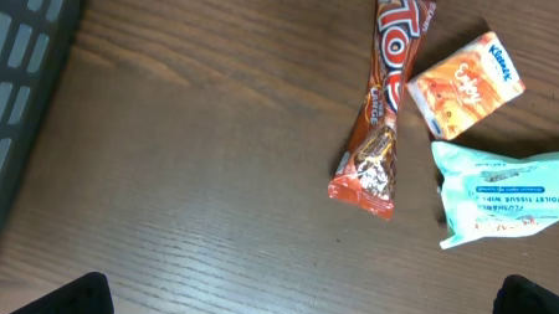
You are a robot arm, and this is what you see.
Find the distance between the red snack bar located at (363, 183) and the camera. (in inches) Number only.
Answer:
11.8
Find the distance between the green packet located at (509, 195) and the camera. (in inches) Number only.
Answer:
11.3
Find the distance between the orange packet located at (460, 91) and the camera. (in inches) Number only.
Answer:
11.7
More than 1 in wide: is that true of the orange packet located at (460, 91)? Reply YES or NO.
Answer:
YES
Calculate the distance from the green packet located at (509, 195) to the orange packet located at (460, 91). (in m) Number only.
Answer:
0.083
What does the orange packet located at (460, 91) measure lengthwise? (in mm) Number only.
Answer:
75
